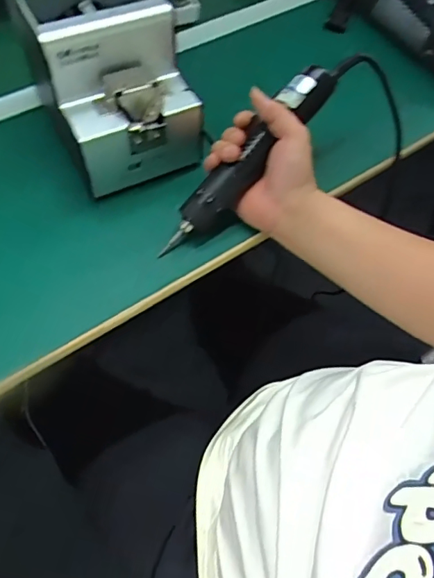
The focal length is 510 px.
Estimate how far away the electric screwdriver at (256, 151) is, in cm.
49.0
